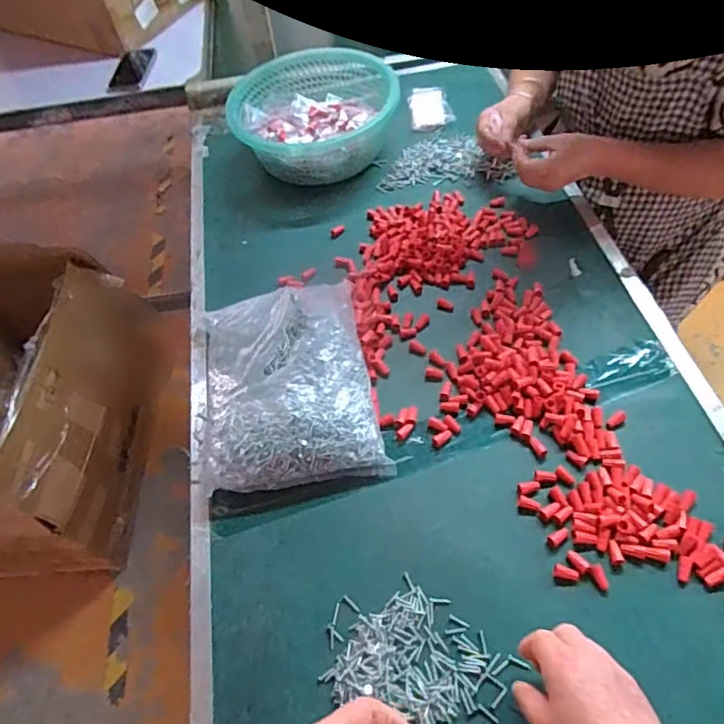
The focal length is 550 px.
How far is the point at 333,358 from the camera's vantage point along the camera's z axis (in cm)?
65.3

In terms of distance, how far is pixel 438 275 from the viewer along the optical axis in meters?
0.769

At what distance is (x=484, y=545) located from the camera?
1.826 feet

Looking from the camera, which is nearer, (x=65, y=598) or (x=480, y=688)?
(x=480, y=688)

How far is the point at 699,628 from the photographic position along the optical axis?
50.0 centimetres

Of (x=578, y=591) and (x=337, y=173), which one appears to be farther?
(x=337, y=173)

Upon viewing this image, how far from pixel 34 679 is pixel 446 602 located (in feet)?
3.750

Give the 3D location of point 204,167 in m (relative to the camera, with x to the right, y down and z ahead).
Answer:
(-0.279, -0.346, 0.976)

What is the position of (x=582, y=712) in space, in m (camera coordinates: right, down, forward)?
(0.153, 0.243, 0.381)

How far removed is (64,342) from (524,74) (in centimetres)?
111.9

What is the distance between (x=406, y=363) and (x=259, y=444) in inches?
8.38

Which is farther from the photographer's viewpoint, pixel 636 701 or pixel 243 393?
pixel 243 393

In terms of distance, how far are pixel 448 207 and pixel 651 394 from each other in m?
0.399

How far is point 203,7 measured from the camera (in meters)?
1.342

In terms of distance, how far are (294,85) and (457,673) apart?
0.928 meters

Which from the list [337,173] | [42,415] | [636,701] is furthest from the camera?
[42,415]

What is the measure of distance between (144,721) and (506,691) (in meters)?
1.002

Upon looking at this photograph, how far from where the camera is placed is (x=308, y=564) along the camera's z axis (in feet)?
1.862

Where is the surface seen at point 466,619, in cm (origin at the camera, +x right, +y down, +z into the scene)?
(9.9, 24.3, 51.9)

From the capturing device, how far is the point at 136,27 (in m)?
1.230

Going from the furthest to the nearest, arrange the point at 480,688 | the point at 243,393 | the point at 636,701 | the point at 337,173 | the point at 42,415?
the point at 42,415 > the point at 337,173 > the point at 243,393 > the point at 480,688 > the point at 636,701

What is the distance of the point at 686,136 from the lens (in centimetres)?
76.7

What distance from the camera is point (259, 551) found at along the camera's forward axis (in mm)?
582
